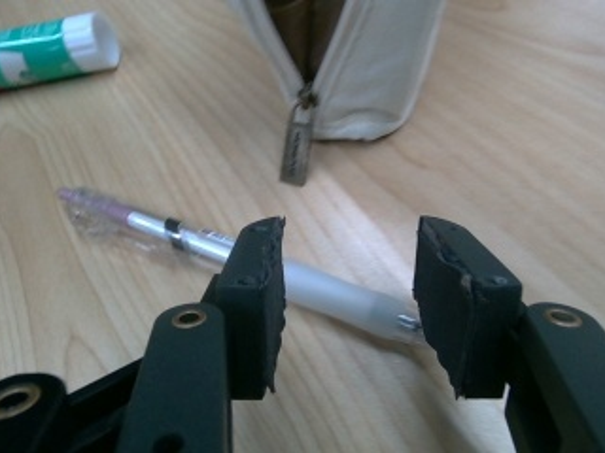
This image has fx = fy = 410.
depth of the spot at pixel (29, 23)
25.4 centimeters
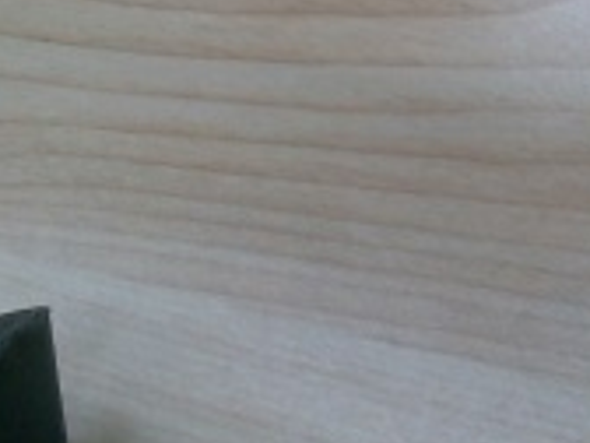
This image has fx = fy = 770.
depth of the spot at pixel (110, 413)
10.2 centimeters
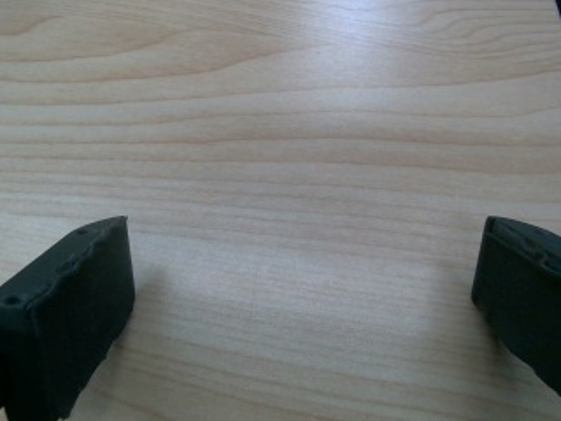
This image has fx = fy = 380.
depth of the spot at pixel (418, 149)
12.4 centimeters
